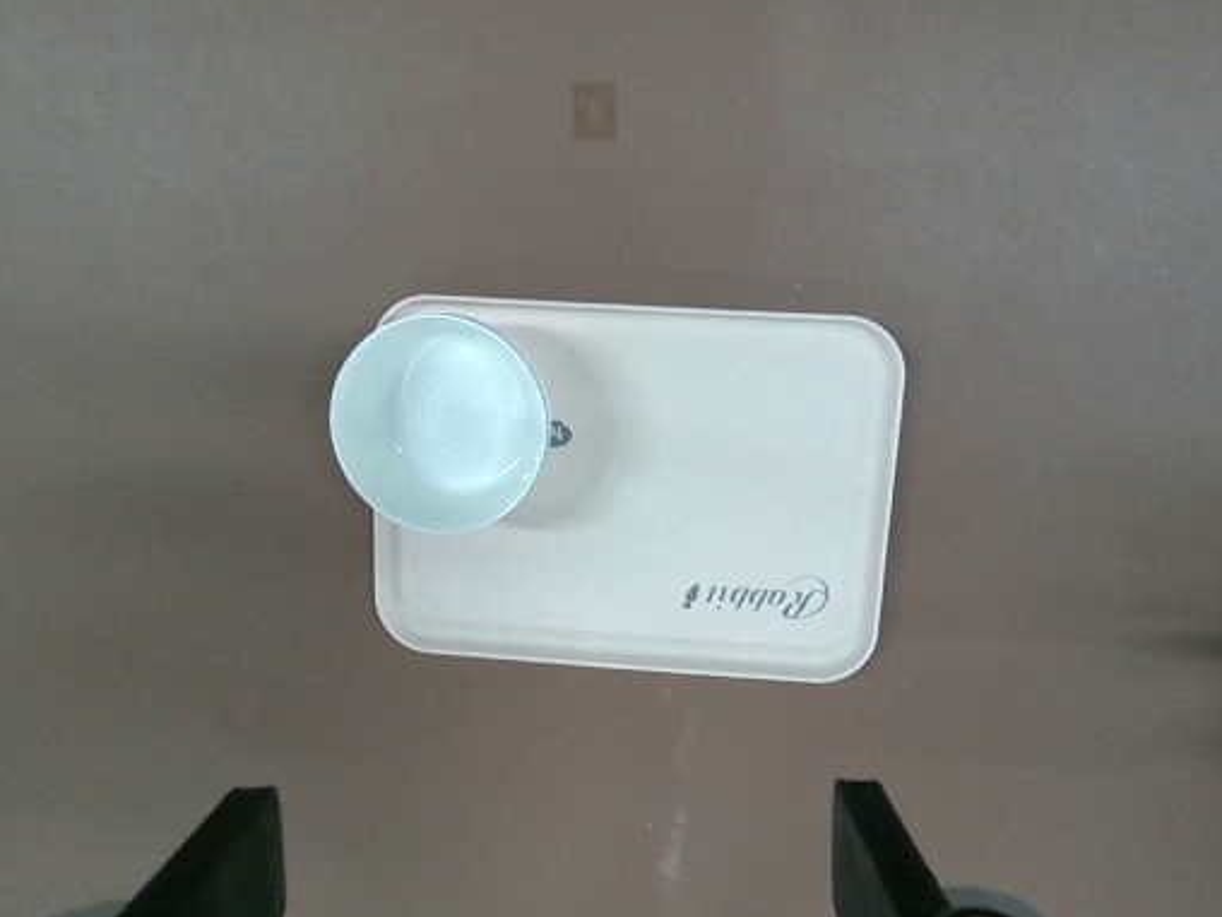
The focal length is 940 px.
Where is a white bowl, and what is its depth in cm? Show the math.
Location: (439, 407)
Endpoints: (339, 373), (537, 472)
Size in the image = sqrt((537 - 339)^2 + (472 - 373)^2) = 221 px
Real size ≈ 12.1 cm
Depth = focal length * real size / size in the image = 940 * 12.1 / 221 = 51.5 cm
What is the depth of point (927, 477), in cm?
54.5
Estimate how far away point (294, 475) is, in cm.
57.9
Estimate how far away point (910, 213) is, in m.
0.517
